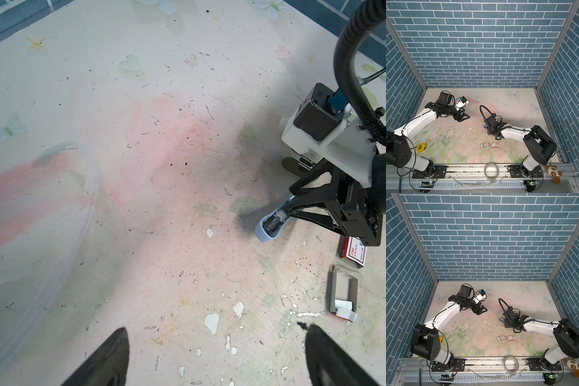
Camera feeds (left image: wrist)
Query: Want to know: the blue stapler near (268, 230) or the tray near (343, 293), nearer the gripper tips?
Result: The nearer one: the blue stapler.
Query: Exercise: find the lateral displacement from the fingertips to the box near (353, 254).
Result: Approximately 19.8 centimetres right.
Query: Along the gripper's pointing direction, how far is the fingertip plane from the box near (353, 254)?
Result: About 18.4 centimetres.
